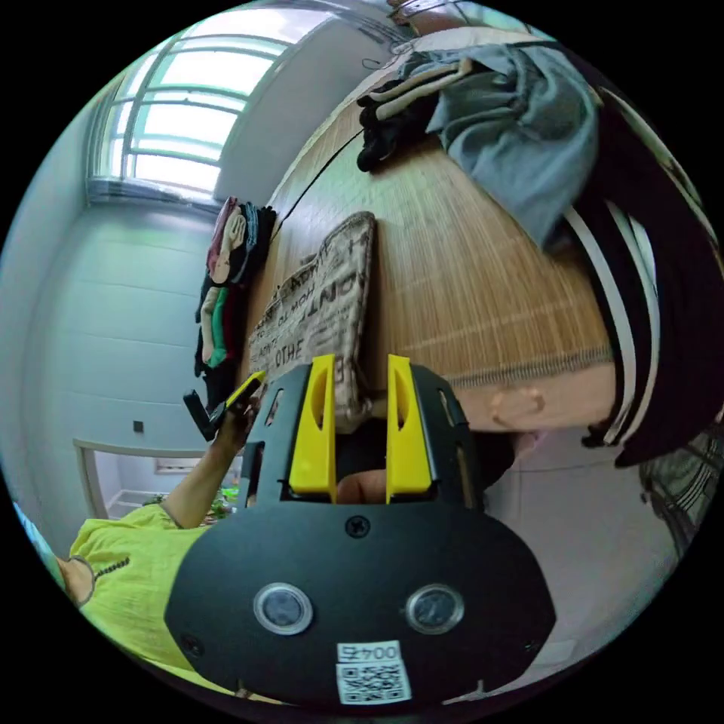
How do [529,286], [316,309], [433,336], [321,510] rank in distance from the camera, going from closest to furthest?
[321,510] < [529,286] < [433,336] < [316,309]

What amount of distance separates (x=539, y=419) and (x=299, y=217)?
3.082 ft

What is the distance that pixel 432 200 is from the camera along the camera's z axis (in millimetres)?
241

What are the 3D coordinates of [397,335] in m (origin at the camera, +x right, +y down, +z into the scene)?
(0.041, -0.043, 0.265)

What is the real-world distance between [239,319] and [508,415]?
146.3 centimetres

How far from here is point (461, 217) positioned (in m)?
0.21

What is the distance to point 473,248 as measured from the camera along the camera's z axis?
0.20m

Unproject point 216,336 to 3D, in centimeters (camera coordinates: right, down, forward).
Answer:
(-90.2, -19.7, 108.3)

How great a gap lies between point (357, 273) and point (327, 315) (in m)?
0.08

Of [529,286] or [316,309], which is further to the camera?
[316,309]

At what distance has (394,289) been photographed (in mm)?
279

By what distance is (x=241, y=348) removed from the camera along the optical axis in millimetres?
1186

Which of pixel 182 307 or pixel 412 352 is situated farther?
pixel 182 307

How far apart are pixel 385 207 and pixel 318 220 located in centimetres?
32.2

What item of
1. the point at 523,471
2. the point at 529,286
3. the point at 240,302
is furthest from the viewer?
the point at 240,302

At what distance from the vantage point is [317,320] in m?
0.35

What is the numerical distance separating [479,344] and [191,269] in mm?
3261

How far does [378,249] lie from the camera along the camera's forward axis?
313 millimetres

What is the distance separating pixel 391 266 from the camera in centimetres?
28.8

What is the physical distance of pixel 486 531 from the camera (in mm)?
42

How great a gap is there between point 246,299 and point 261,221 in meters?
0.52

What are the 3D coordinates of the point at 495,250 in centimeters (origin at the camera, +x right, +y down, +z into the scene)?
(13.8, -12.6, 17.7)
